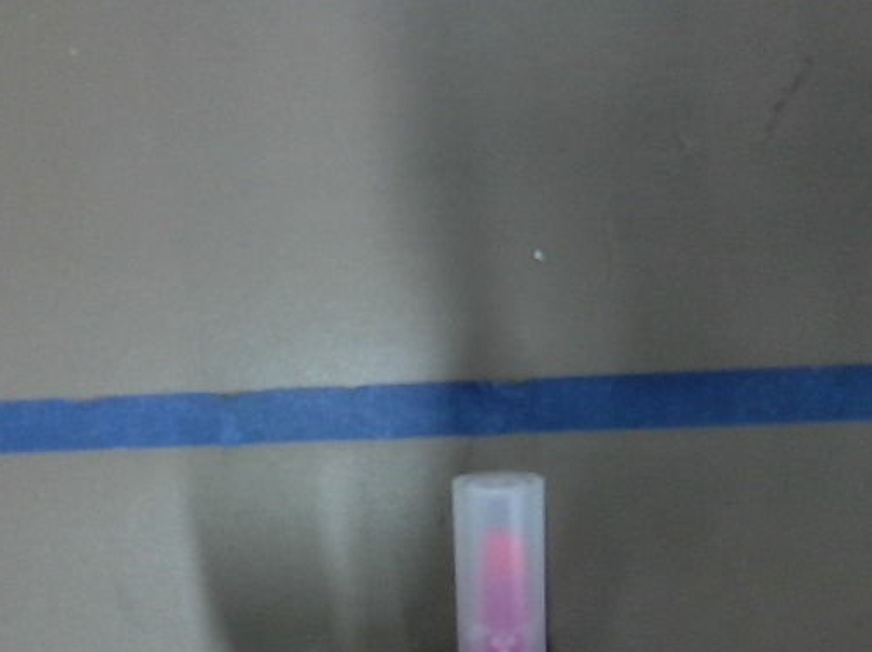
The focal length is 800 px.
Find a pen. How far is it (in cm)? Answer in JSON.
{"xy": [498, 506], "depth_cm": 13.5}
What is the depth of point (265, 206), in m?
0.14
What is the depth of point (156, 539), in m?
0.15
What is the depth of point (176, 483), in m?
0.15
